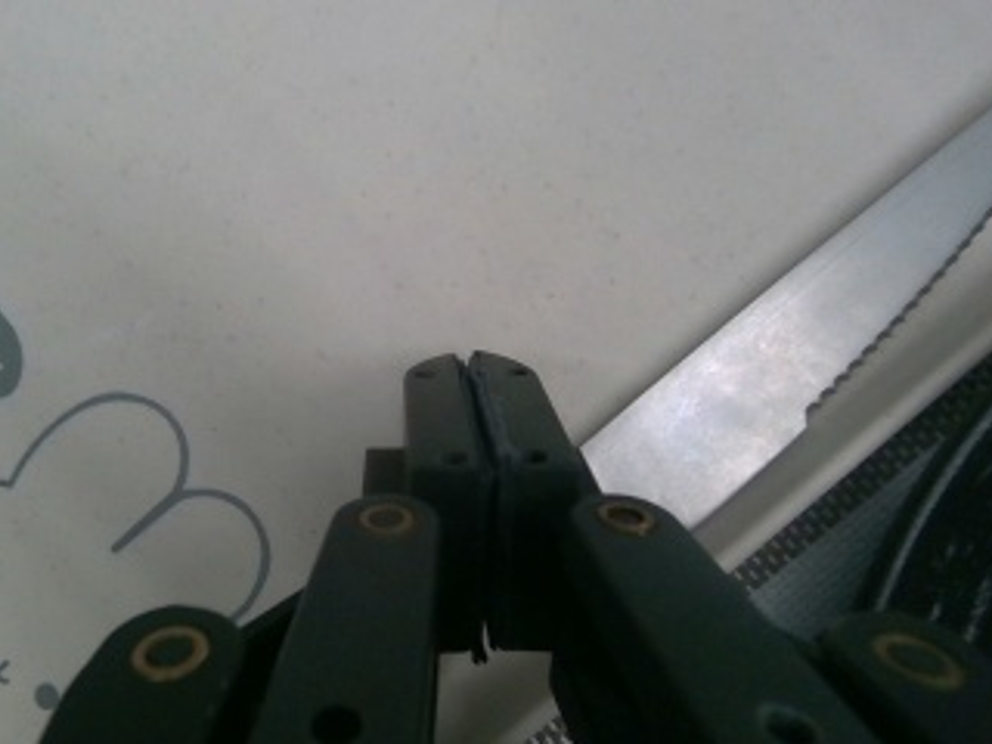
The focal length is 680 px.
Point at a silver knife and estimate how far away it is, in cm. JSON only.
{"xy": [720, 413], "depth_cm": 11.0}
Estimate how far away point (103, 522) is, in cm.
11.9
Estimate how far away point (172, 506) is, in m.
0.12
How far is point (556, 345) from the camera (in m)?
0.11
